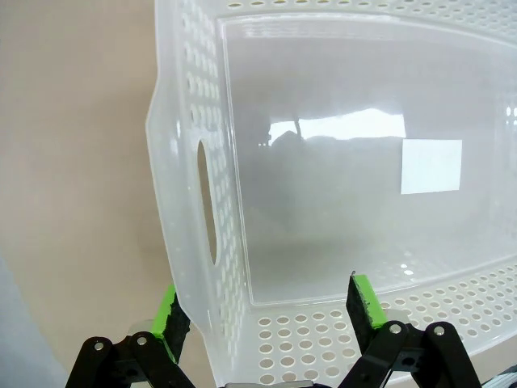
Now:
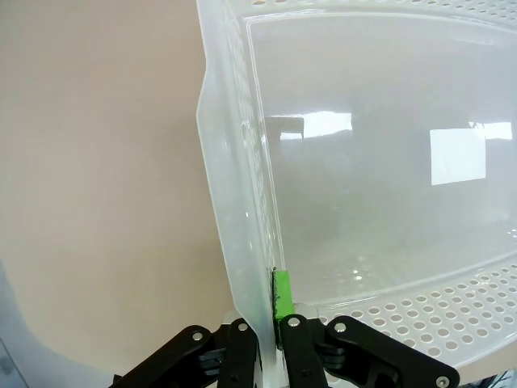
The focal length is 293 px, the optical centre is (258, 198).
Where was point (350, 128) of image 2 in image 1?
out of view
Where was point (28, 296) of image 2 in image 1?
out of view
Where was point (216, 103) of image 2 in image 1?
moved
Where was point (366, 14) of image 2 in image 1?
out of view
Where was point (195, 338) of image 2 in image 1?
on the gripper
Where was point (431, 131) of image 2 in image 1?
out of view
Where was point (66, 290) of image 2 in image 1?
out of view
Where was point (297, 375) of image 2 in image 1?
on the gripper
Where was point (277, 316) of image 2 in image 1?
on the gripper
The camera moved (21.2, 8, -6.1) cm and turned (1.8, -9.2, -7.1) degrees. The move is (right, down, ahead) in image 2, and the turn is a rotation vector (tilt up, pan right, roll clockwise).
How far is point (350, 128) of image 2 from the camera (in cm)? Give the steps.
In image 1: out of view, so can't triangulate
Depth by eye ≈ 18.4 cm
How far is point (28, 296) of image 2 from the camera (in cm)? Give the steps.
In image 1: out of view, so can't triangulate
Depth by eye ≈ 30.7 cm
